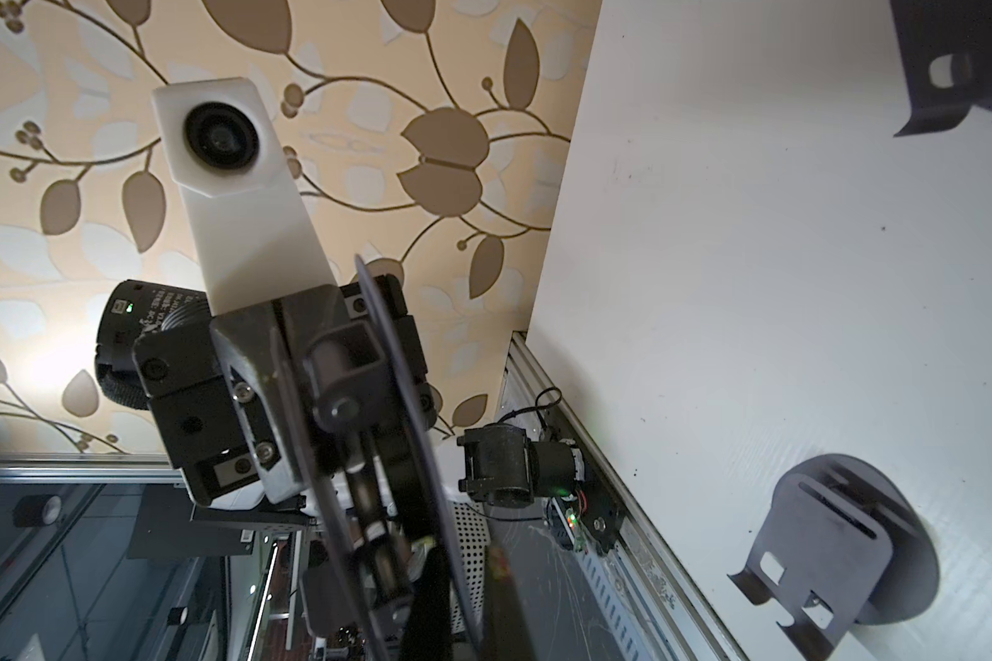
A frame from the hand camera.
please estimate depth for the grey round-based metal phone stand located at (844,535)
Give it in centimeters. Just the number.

23.3

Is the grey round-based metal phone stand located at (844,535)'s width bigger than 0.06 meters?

Yes

